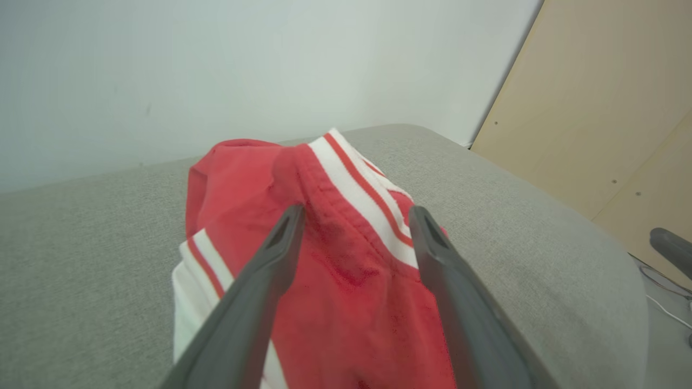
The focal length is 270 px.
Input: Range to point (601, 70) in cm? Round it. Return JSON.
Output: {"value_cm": 79}
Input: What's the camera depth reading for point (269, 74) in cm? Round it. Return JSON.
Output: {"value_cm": 48}
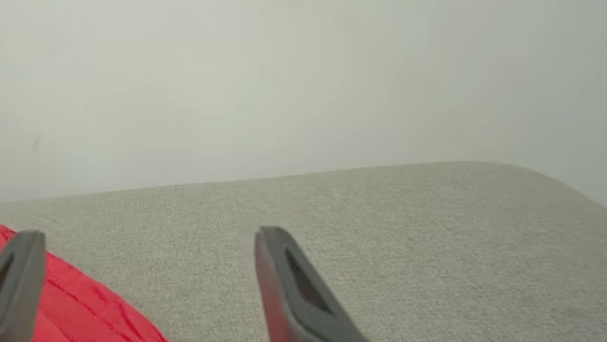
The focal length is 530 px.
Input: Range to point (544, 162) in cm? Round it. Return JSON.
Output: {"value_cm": 75}
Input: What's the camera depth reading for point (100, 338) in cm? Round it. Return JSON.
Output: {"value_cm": 24}
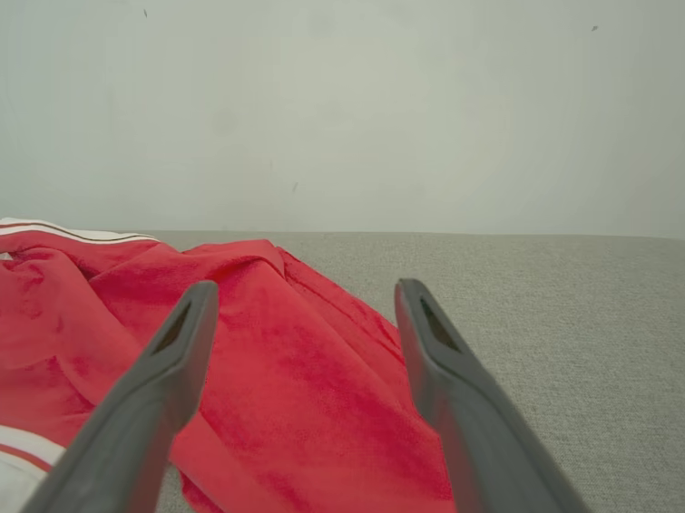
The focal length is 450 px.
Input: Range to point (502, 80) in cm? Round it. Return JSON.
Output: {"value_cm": 58}
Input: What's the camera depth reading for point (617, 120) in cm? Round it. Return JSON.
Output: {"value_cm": 58}
